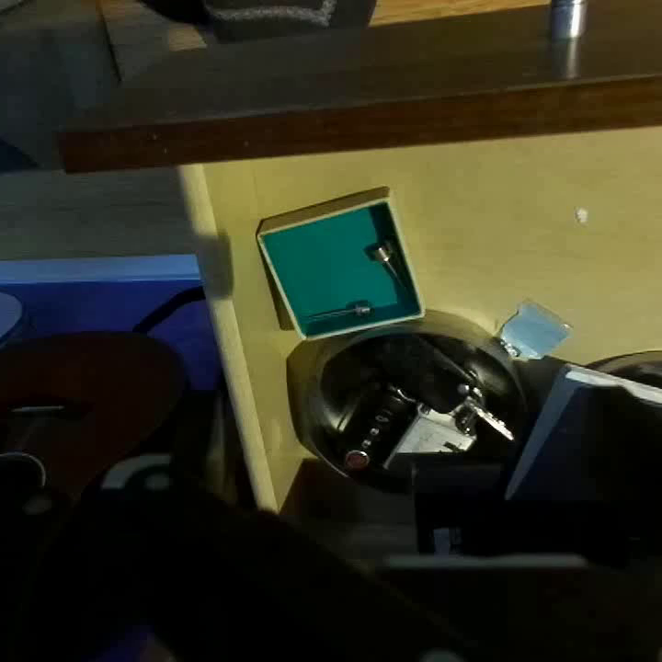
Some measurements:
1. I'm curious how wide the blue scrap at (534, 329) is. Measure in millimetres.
33 millimetres
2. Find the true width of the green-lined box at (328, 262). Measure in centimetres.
7.4 centimetres
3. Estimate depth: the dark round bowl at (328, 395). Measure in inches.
16.5 inches
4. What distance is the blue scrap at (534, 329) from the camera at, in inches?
14.7 inches
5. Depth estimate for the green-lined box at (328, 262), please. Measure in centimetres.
36.7 centimetres
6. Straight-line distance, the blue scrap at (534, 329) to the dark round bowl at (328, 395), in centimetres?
12.7 centimetres
